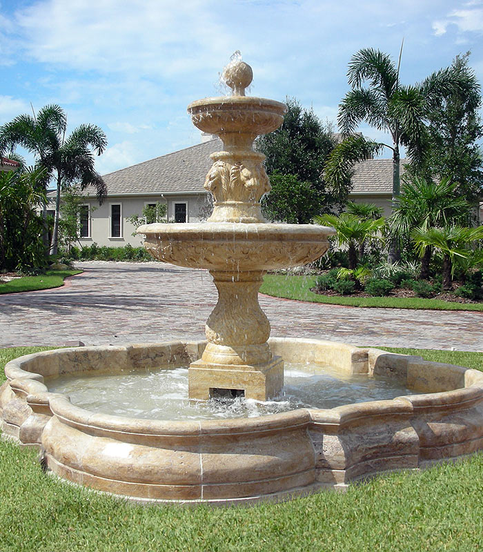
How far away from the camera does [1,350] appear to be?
8.80m

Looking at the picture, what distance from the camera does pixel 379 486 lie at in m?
4.10

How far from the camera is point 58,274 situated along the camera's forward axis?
24.2 metres

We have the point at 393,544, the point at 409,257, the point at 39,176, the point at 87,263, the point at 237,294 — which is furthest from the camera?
the point at 87,263

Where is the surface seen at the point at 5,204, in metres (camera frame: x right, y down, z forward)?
(-8.86, -2.69, 23.97)

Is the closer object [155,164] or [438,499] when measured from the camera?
[438,499]

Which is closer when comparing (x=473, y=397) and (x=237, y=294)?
(x=473, y=397)

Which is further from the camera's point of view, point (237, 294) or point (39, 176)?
point (39, 176)

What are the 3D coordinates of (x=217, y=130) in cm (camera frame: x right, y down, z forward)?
(-21, -128, 559)

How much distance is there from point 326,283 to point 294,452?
48.5 feet

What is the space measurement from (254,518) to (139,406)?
88.1 inches

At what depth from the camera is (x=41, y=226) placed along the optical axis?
25.5m

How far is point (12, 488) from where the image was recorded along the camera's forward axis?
3988 mm

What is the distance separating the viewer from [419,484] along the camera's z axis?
4.11m

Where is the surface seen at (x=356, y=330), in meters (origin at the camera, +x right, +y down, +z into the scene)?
(2.12, 1.01, 11.76)

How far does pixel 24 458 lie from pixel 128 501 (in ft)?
3.37

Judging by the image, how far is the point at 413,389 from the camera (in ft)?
20.9

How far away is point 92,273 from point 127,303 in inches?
438

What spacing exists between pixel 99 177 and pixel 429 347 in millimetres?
26513

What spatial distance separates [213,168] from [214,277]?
99 cm

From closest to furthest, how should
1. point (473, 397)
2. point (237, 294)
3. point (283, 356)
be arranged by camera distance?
point (473, 397)
point (237, 294)
point (283, 356)

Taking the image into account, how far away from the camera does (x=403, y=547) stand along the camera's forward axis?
3.34 meters

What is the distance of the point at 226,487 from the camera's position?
3.87 m
